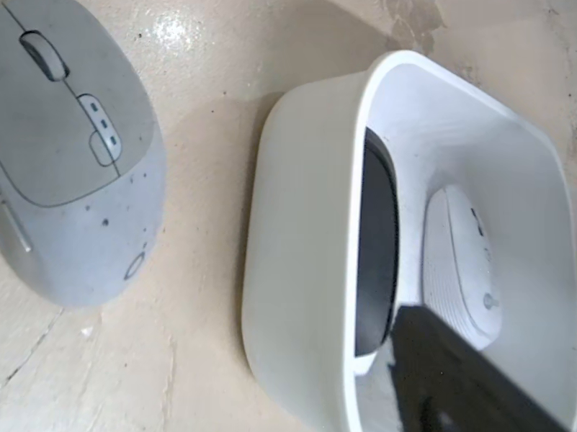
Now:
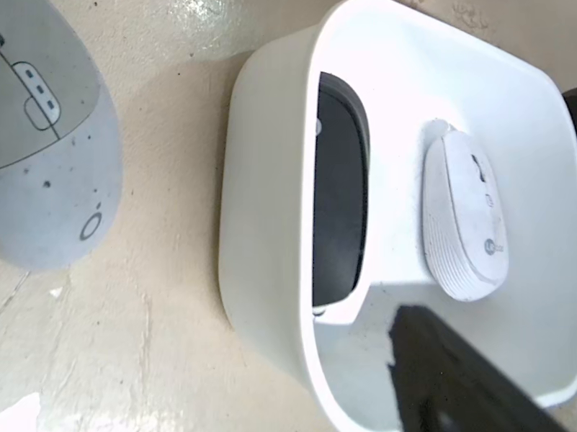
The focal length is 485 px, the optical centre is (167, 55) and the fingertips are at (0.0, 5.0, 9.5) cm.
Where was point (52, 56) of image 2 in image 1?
[114, 90]
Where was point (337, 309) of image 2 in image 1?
[368, 360]
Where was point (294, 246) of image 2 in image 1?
[338, 298]
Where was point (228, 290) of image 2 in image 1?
[252, 334]
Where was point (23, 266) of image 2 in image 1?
[61, 303]
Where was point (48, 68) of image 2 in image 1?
[111, 102]
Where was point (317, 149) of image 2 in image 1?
[361, 201]
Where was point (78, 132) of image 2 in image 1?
[136, 169]
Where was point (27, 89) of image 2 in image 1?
[92, 123]
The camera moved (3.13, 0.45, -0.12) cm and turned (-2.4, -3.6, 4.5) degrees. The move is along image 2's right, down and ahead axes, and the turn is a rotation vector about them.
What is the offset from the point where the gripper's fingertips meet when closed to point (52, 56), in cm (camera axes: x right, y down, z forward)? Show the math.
Match in image 1: (114, 90)
Lens distortion: small
With the camera's turn undone = (114, 90) rotated by (2.4, 3.6, -4.5) degrees = (147, 72)
Shift in x = 147 - 52 = 95 px
Pixels from centre = 147 - 167 = -20 px
Depth = (focal length × move right - pixels from centre × move ahead) / shift = (485 × 3.13 - (-20) × (-0.12)) / 95 = (1518.05 - 2.4) / 95 = 1515.65 / 95 = 16.0 cm
Right of the camera = (x - centre x) × depth / focal length = (52 - 167) × 16.0 / 485 = -3.8 cm
Down from the camera = (y - centre y) × depth / focal length = (56 - 55) × 16.0 / 485 = 0.0 cm
From the fingertips = (right, down, depth) - fingertips = (-3.8, 0.0, 16.0) - (0.0, 5.0, 9.5) = (-3.8, -5.0, 6.5) cm
Between the fingers? no
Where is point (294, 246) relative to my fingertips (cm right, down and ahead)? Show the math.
Match in image 1: (338, 298)
Lens distortion: small
With the camera's turn undone = (338, 298) rotated by (2.4, 3.6, -4.5) degrees = (387, 264)
Shift in x = 387 - 294 = 93 px
Pixels from centre = 387 - 167 = 220 px
Depth = (focal length × move right - pixels from centre × move ahead) / shift = (485 × 3.13 - 220 × (-0.12)) / 93 = (1518.05 - (-26.4)) / 93 = 1544.45 / 93 = 16.6 cm
Right of the camera ≈ 4.4 cm
Down from the camera ≈ 6.2 cm
From the fingertips = (right, down, depth) - fingertips = (4.4, 6.2, 16.6) - (0.0, 5.0, 9.5) = (4.4, 1.2, 7.1) cm
Between the fingers? no
